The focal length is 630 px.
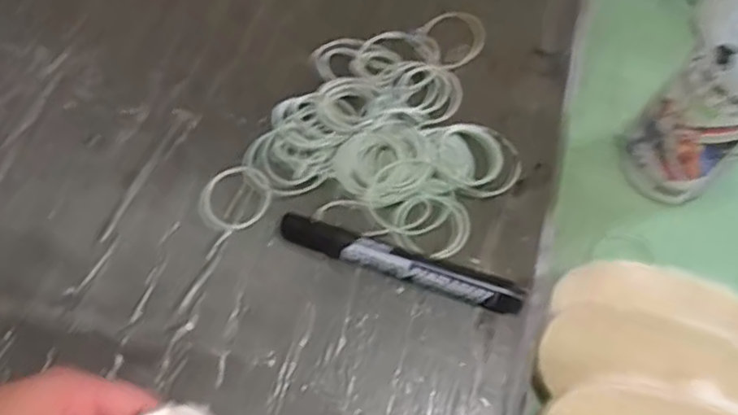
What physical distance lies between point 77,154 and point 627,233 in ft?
1.20

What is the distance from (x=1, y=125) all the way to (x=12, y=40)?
0.228 ft

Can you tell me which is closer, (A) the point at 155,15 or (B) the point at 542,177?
(B) the point at 542,177

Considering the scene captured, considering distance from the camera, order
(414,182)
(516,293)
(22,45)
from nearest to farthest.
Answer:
(516,293), (414,182), (22,45)

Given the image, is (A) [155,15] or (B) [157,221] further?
(A) [155,15]

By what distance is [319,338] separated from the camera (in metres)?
0.35

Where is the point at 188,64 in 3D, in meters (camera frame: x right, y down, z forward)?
(-0.125, -0.099, 0.438)

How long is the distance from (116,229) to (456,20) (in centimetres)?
26.5

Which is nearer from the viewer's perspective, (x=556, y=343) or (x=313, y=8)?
(x=556, y=343)

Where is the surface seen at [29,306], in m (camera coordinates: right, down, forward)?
(-0.193, 0.056, 0.361)

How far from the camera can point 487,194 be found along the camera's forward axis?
38.2 centimetres

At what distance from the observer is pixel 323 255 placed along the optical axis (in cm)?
37.1

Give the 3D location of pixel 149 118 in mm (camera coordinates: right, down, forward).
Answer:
(-145, -59, 419)

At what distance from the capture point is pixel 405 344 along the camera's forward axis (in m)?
0.35

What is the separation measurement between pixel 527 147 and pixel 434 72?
81 mm

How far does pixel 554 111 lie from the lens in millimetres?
411

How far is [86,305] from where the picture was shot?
36.1 centimetres

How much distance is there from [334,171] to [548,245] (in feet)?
0.50

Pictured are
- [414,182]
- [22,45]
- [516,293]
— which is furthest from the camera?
[22,45]

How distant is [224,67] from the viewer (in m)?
0.44

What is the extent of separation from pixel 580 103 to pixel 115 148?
33.3cm

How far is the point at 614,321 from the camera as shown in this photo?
14.54 inches

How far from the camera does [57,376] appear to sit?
290mm
